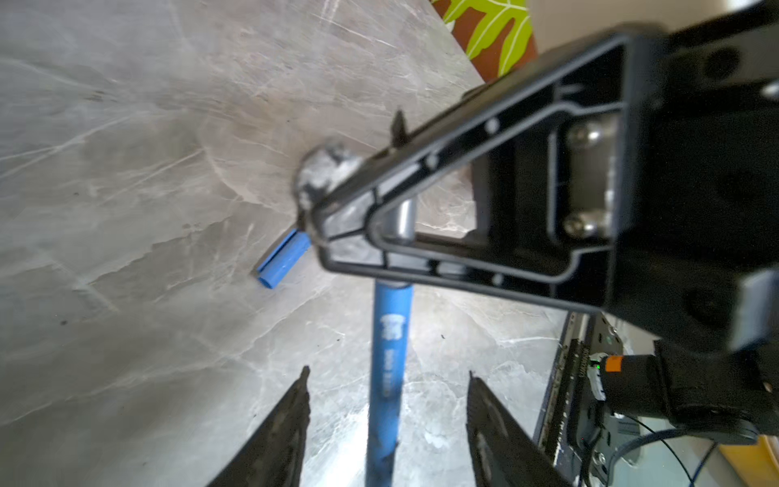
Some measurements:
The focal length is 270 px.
Operator: Fingertips to the blue pen: how far?
[A] 0.013 m [B] 0.024 m [C] 0.004 m [D] 0.007 m
Robot: [B] 0.024 m
Operator: Where does the blue cap sit laterally compared with the fingertips?
[A] left: 0.073 m [B] right: 0.073 m
Robot: [A] left: 0.073 m
Operator: How far does the hand need to go straight ahead to be even with the blue cap?
[A] 0.055 m [B] 0.107 m
Robot: [B] 0.107 m
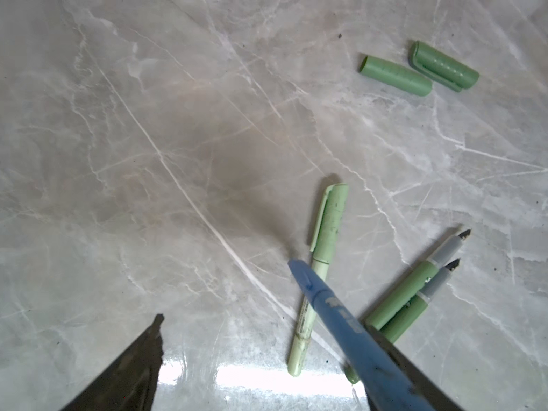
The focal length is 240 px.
Operator: Fingertips to the blue pen at (344, 319): how far?
[A] 0.018 m [B] 0.036 m
Robot: [B] 0.036 m
Operator: Where does the pale green pen at (305, 324) sit laterally compared with the fingertips?
[A] left: 0.035 m [B] right: 0.035 m
Robot: [B] right: 0.035 m
Operator: How far does the hand need to go straight ahead to be even with the pale green pen at (305, 324)?
[A] 0.026 m [B] 0.058 m
Robot: [B] 0.058 m
